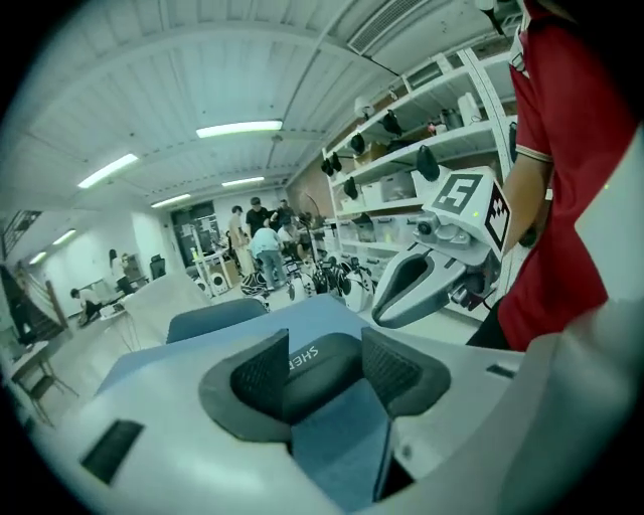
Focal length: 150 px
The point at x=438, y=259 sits 139 mm from the camera.
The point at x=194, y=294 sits 682 mm from the camera.
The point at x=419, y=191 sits 1048 mm from the camera.
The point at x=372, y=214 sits 1623 mm from the camera.
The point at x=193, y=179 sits 3076 mm from the camera.
